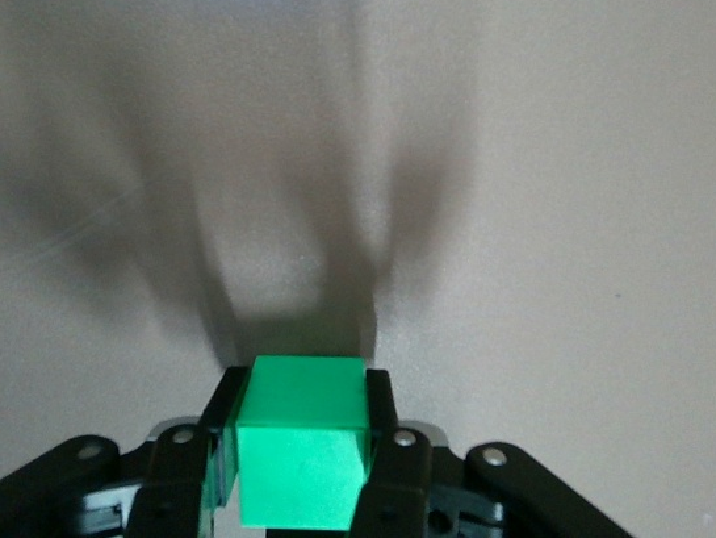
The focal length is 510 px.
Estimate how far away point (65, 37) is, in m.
0.126
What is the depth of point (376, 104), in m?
0.138
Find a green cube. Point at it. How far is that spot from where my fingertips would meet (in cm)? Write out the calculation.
Where the fingertips would meet: at (307, 420), depth ≈ 16.4 cm
Green cube: at (304, 420), depth ≈ 12.6 cm
Ahead = object depth - fingertip depth = 12.6 - 16.4 = -3.8 cm
Right of the fingertips ≈ 0.2 cm
Down from the fingertips ≈ -1.5 cm
Straight-line distance = √(ahead² + right² + down²) = √((-3.8)² + 0.2² + (-1.5)²) = 4.1 cm
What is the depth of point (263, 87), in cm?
13.4
